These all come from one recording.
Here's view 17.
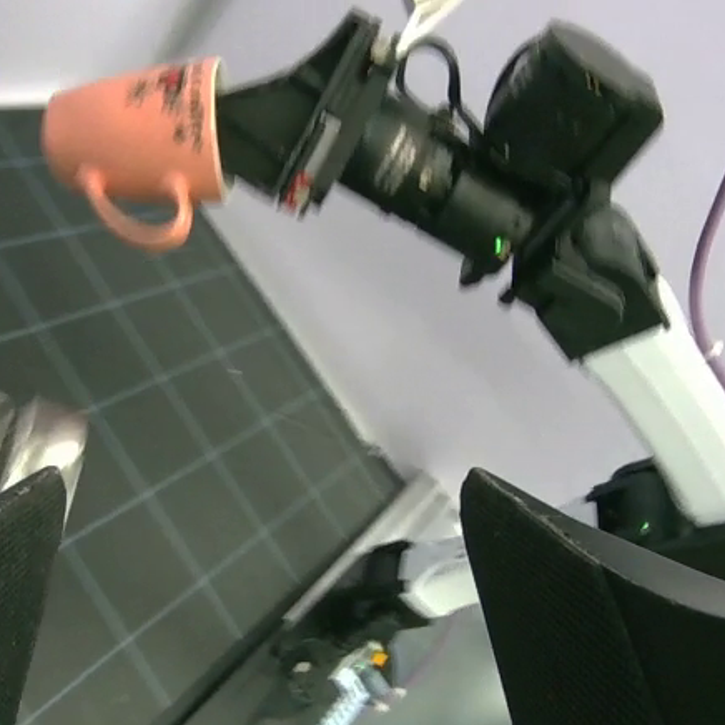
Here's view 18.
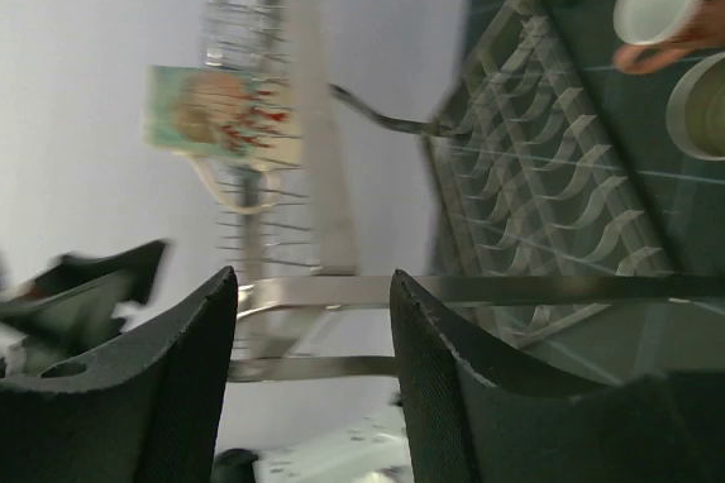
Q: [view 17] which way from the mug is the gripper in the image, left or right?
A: right
